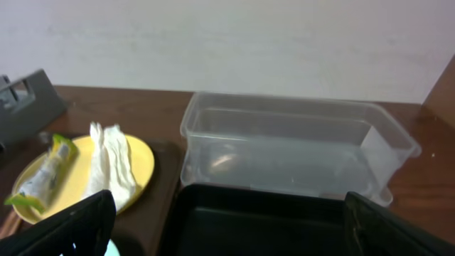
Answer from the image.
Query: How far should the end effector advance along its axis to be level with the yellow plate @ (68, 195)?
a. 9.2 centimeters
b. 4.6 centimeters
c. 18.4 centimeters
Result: c
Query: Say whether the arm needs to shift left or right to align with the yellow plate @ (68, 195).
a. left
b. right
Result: a
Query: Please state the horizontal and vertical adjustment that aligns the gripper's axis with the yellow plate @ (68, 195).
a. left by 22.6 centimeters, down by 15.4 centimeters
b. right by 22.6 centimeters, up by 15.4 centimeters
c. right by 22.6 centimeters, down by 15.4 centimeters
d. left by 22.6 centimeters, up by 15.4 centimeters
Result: a
